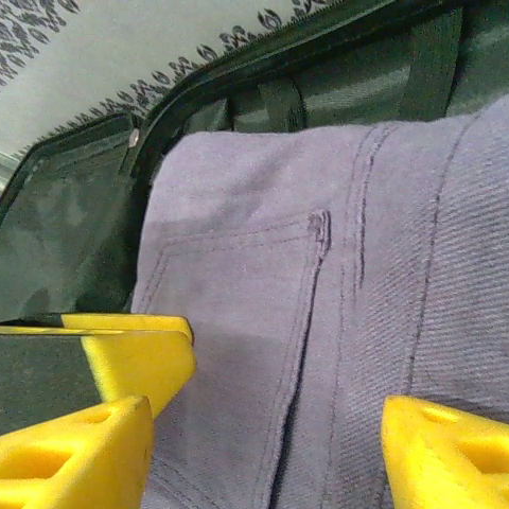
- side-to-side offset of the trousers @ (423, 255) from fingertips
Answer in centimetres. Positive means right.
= 3.8
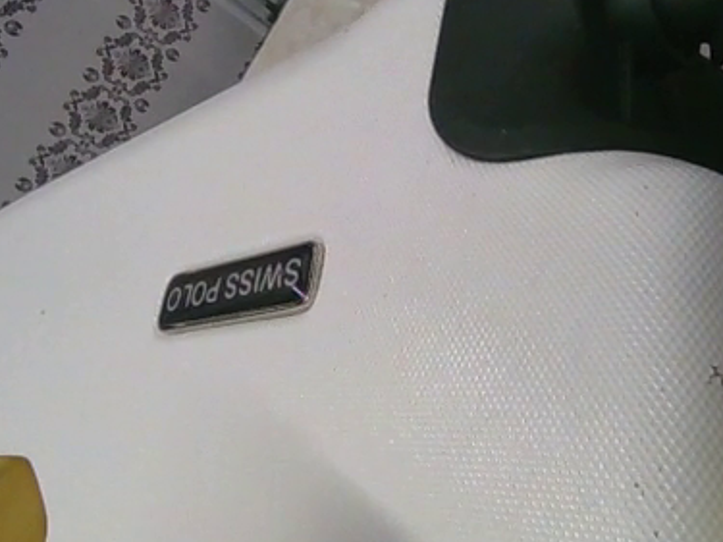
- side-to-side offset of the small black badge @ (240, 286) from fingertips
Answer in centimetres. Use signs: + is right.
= -3.7
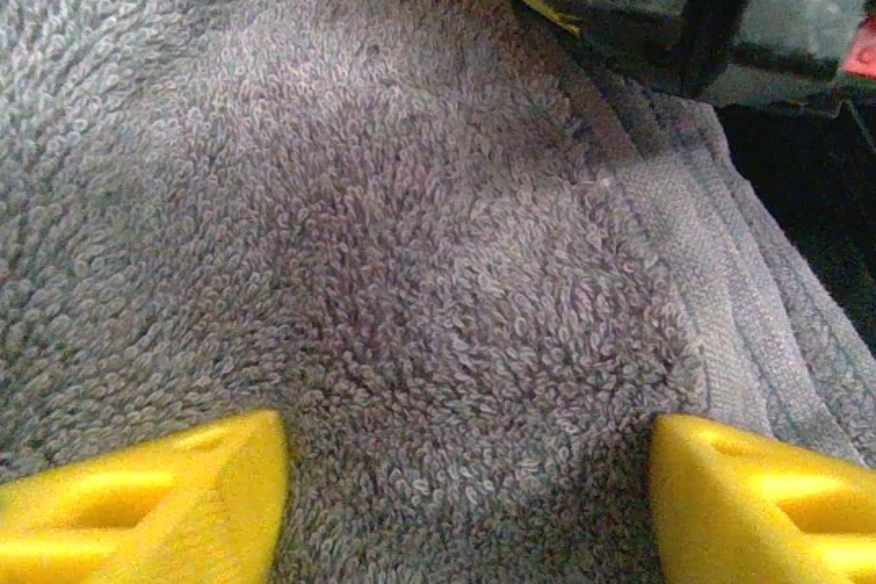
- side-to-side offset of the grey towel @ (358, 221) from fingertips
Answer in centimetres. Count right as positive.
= -1.7
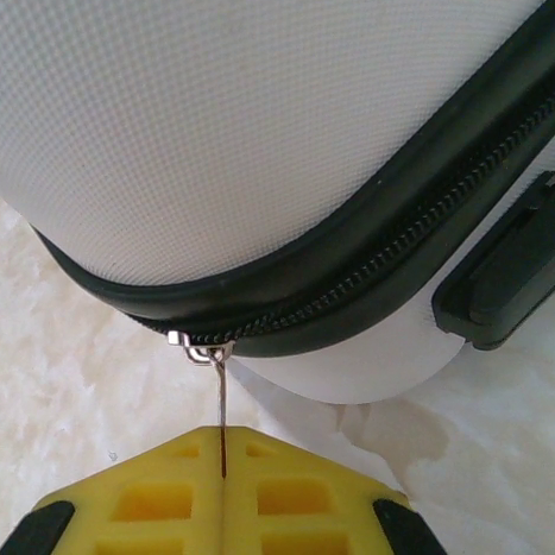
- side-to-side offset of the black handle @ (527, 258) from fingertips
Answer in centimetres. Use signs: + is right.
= 6.3
